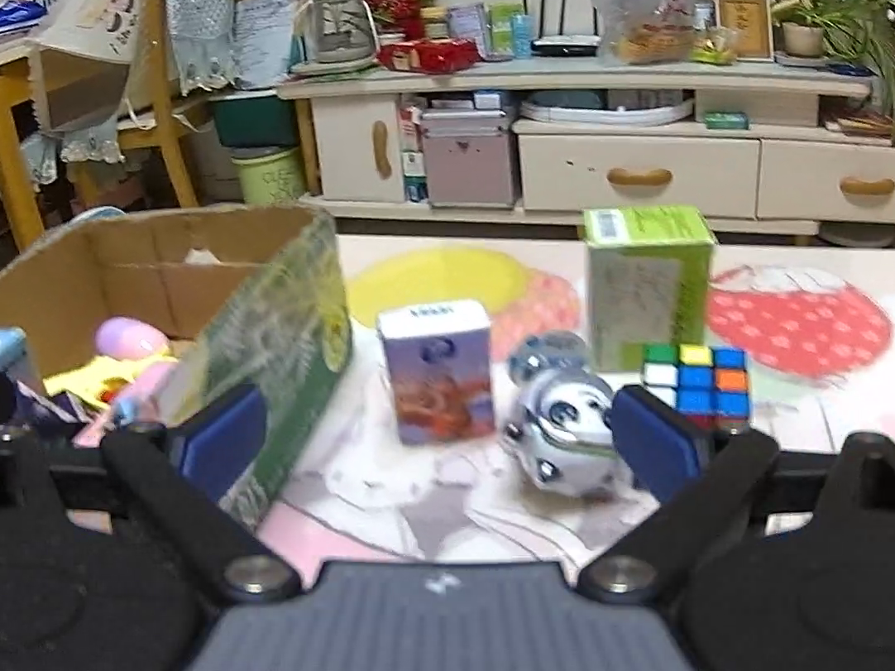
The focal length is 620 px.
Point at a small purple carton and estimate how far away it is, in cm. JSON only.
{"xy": [442, 381], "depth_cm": 26.9}
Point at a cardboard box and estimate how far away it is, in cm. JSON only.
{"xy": [280, 323], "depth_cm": 26.5}
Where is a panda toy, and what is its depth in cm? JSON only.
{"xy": [562, 430], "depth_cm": 23.4}
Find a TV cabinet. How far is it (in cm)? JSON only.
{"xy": [653, 157], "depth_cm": 117.1}
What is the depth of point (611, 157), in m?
1.196
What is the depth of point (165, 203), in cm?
183.6
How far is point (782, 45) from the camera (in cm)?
115.1
